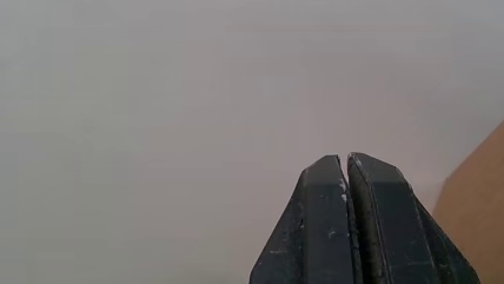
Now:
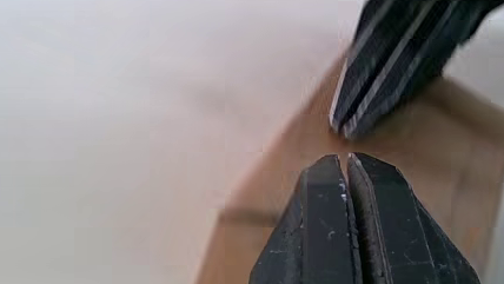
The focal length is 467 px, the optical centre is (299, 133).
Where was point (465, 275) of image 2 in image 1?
on the gripper
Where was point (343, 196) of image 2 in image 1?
on the gripper
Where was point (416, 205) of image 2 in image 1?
on the gripper
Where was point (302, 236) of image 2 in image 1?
on the gripper
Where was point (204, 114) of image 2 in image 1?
[418, 157]
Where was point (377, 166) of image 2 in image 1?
on the gripper
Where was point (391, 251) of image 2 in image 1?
on the gripper
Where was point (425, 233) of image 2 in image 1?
on the gripper
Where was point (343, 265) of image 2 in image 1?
on the gripper
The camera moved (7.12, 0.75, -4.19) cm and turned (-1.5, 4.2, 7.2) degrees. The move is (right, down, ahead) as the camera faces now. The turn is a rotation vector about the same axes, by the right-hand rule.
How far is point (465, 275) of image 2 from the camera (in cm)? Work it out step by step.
In image 1: it moves with the camera, so can't triangulate
Estimated depth ~ 6.3 cm
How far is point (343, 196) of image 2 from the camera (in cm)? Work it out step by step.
In image 1: it moves with the camera, so can't triangulate
Estimated depth ~ 7.4 cm
